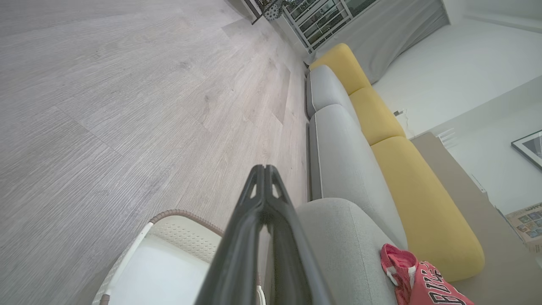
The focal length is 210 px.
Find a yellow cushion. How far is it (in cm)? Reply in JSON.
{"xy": [441, 237], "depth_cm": 109.8}
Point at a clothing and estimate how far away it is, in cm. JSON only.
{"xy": [422, 288], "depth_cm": 47.0}
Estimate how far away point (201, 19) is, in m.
1.231
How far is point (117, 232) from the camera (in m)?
0.433
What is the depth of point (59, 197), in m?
0.385
